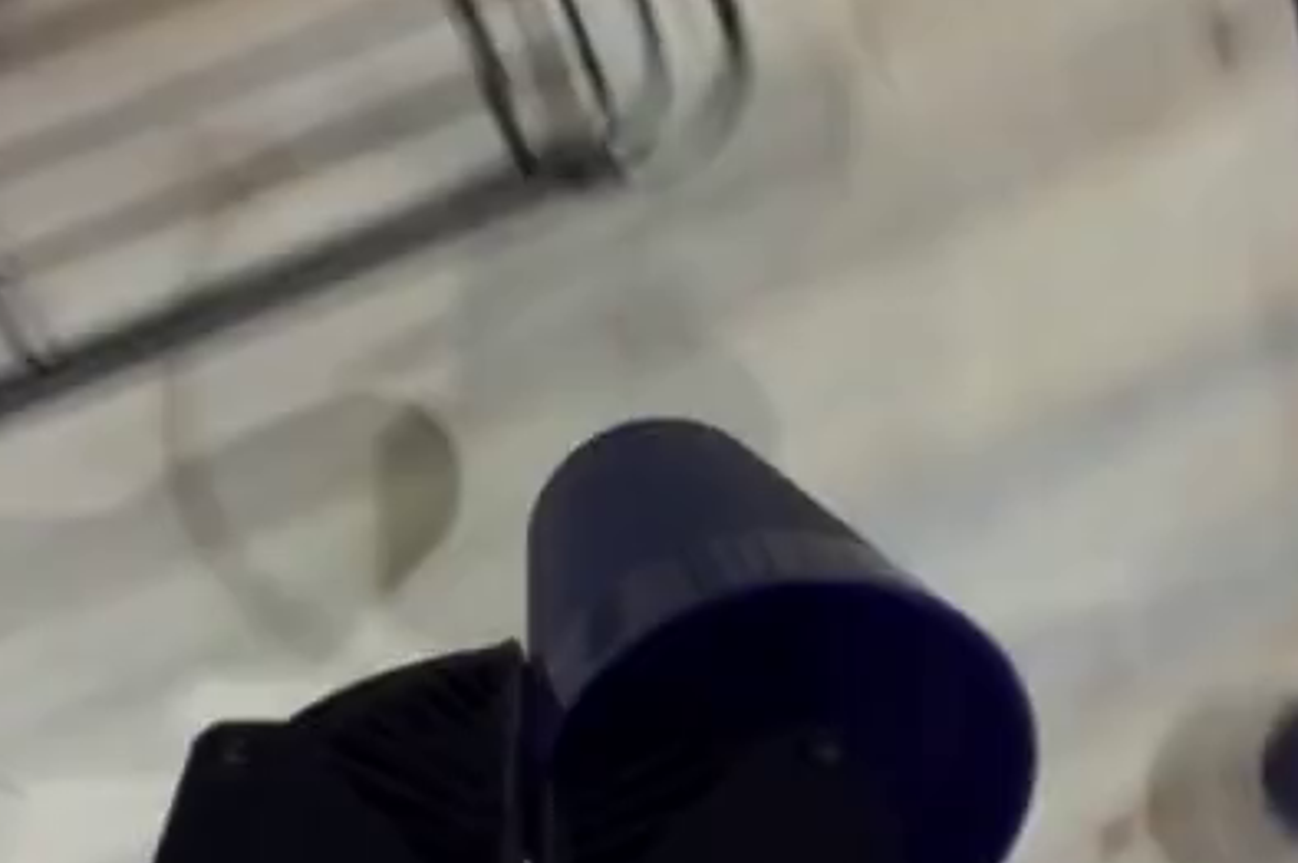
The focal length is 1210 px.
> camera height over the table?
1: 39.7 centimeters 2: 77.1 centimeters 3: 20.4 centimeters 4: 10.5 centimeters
1
